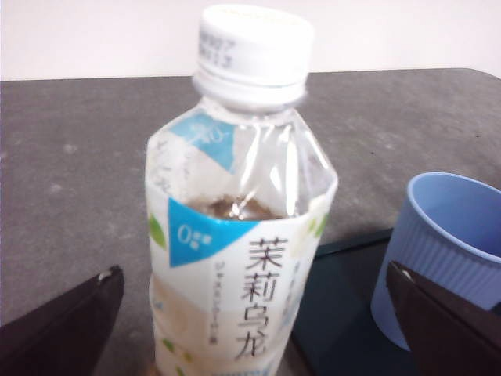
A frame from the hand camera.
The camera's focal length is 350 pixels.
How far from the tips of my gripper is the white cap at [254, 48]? 74 mm.
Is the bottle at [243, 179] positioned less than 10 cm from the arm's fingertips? Yes.
